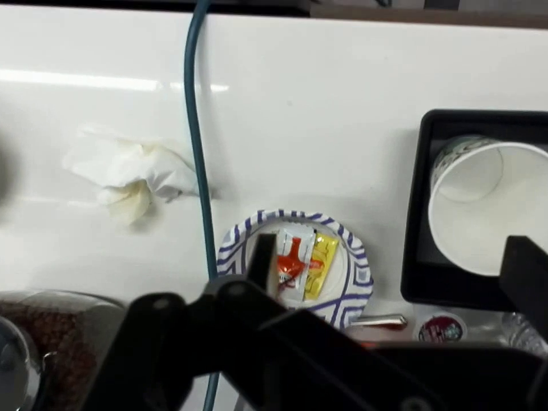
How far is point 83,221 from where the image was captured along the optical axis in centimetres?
46.1

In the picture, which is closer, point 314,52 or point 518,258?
point 518,258

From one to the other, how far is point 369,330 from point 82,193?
32.9 cm

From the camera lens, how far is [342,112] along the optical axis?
1.203 ft

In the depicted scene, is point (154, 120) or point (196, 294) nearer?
point (154, 120)

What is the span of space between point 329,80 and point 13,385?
1.207 ft

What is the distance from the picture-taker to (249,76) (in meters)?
0.370

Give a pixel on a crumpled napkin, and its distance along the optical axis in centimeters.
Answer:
[140, 171], 37.9 centimeters

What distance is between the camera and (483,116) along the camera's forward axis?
0.302 meters

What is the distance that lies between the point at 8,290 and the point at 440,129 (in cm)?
51.0

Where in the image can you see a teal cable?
(197, 142)

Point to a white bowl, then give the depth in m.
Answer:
(360,274), 0.391 m

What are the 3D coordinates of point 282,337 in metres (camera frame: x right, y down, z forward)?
(0.002, 0.028, 0.089)

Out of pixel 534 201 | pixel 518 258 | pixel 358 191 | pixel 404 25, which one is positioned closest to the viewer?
pixel 518 258

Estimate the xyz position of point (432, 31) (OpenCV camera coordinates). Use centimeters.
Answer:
(12.8, -14.0, 32.8)

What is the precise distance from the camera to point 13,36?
15.57 inches

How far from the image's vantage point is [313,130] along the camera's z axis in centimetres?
37.8

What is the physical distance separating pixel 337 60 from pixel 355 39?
2.2 centimetres

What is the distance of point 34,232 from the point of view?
478 mm

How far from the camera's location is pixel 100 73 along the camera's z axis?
39.3 cm
